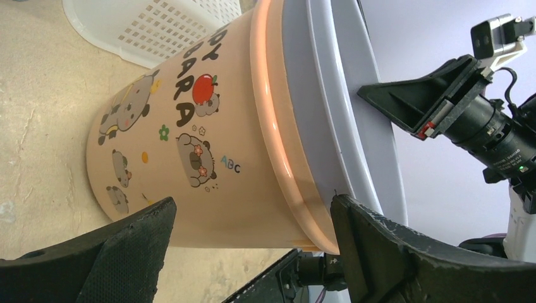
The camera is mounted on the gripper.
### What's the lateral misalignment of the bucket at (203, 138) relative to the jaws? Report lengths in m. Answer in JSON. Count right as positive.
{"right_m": -0.035}

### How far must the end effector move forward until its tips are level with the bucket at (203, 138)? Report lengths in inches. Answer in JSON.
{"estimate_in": 1.6}

